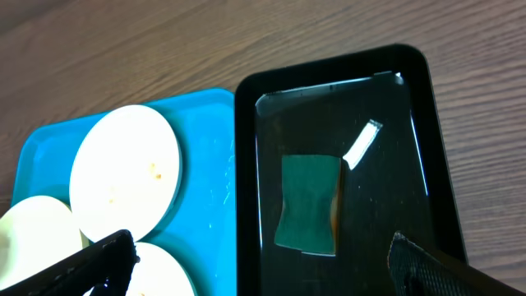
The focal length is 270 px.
What forward advance puts the fingertips level with the tray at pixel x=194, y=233? Roughly 174 mm.
I'm aiming for the white plate at pixel x=126, y=164: left or right from here? Left.
Where does the green sponge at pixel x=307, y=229 sit laterally compared with the fingertips? Right 43 mm.
Where is the tray left-right relative to the gripper fingers, and how far? Left 80 mm.
